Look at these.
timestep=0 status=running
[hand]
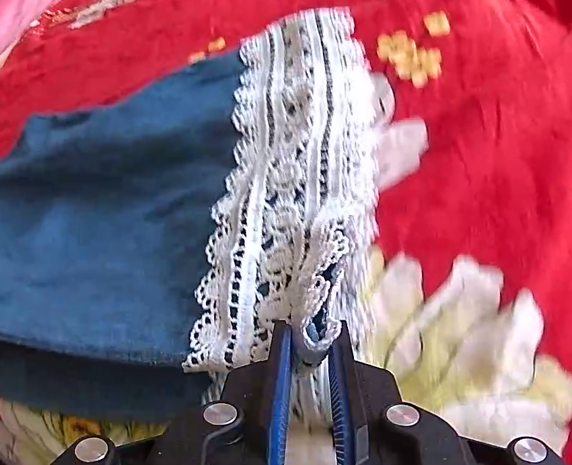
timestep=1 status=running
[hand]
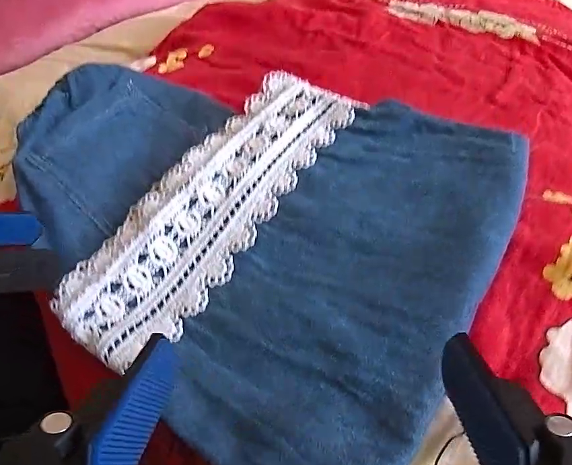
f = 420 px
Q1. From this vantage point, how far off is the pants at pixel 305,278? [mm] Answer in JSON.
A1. {"answer_mm": 188}

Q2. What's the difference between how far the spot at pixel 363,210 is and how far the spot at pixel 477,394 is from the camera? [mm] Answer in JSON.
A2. {"answer_mm": 122}

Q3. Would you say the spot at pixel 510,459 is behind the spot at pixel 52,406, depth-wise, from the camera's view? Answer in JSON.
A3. {"answer": false}

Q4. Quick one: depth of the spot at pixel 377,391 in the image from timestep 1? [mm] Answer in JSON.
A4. {"answer_mm": 150}

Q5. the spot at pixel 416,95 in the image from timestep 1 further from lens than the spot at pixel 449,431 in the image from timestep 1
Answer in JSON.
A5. {"answer": true}

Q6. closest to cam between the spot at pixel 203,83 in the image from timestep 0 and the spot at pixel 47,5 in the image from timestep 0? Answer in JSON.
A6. {"answer": "spot at pixel 203,83 in the image from timestep 0"}

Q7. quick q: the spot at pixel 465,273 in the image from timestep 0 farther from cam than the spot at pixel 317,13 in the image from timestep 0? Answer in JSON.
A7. {"answer": false}

